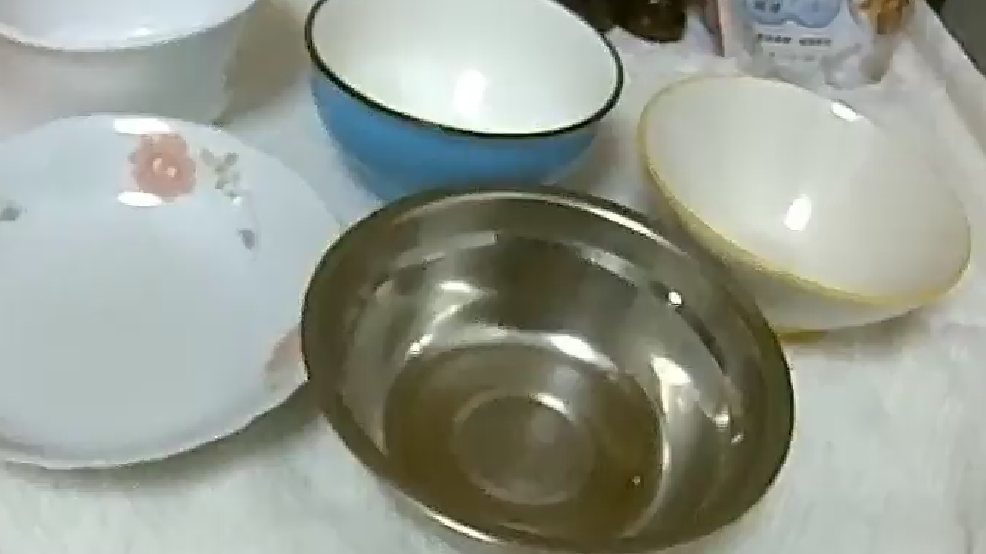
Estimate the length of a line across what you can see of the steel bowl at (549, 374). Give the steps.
Actual size ≈ 16.9 cm
Edge pixels: (308, 373), (787, 373)
Size in the image = 787 - 308 = 479 px
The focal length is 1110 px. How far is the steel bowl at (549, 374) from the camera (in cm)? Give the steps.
Distance = focal length * actual size / size in the image = 1110 * 16.9 / 479 = 39.2 cm
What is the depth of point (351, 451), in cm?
35.0
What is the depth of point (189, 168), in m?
0.45
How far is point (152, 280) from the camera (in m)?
0.43
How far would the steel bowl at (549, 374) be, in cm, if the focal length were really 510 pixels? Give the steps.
Distance = focal length * actual size / size in the image = 510 * 16.9 / 479 = 18.0 cm
